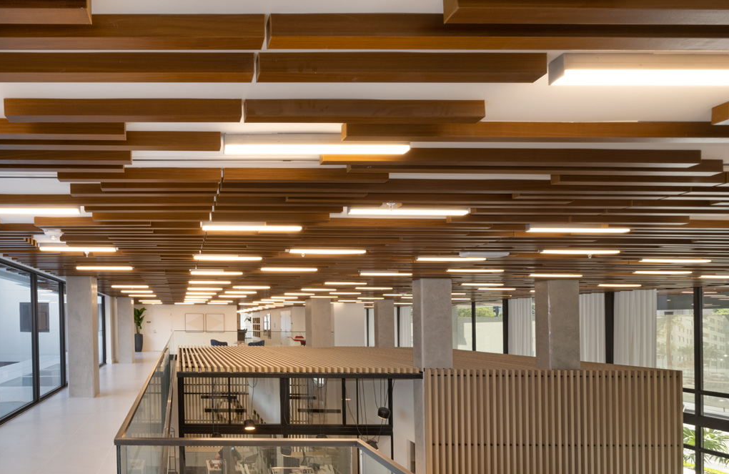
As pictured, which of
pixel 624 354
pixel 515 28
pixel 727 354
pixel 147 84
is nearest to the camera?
pixel 515 28

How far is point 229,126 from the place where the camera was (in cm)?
311

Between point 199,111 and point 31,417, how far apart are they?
1010 centimetres

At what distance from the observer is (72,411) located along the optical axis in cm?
1156

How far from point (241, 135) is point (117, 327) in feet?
80.2

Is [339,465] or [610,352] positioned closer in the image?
[339,465]

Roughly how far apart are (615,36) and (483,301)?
22.6 m

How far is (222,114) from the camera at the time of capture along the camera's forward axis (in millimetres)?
2694

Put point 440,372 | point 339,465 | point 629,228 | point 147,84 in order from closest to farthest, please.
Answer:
point 147,84, point 339,465, point 629,228, point 440,372

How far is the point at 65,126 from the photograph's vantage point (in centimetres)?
283

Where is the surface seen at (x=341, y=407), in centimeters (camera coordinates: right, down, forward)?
(-63, 463, 1871)

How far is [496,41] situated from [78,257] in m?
8.09

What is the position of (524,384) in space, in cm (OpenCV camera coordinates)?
(271, 248, 1157)

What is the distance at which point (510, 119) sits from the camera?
306 centimetres

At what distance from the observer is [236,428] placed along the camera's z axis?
14991 millimetres

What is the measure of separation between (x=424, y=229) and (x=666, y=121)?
3.02 metres

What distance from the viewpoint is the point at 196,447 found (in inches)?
195

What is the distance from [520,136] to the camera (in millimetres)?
3079

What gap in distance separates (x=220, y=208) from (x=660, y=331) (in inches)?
581

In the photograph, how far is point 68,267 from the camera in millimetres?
10684

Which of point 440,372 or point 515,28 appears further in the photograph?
point 440,372

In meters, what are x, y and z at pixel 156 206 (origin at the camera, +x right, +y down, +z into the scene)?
(-1.42, -0.21, 4.69)
